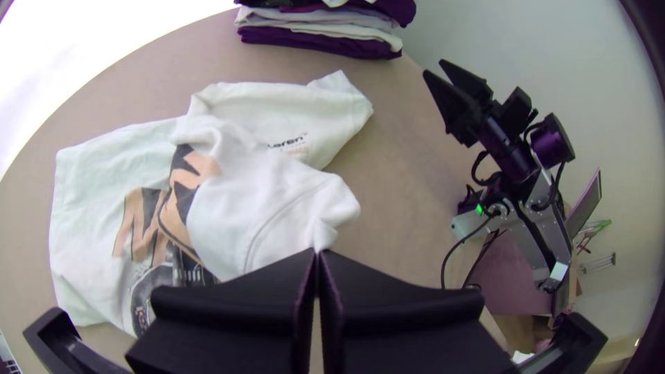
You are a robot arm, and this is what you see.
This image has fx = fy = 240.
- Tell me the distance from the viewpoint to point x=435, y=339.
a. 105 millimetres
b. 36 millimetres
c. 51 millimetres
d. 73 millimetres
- b. 36 millimetres
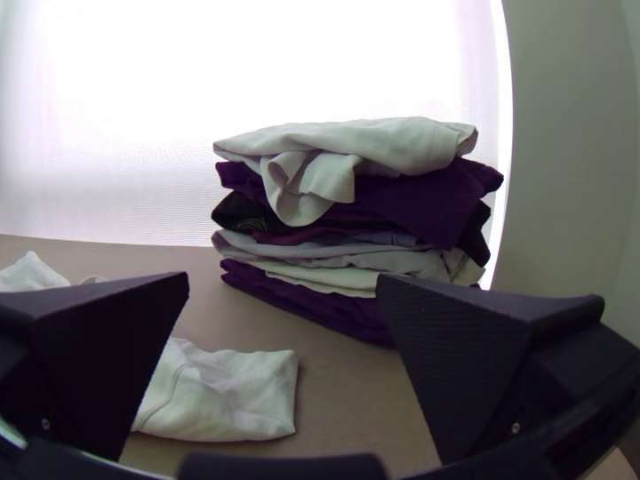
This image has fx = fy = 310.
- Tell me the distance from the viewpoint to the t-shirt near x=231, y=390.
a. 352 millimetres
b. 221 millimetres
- b. 221 millimetres
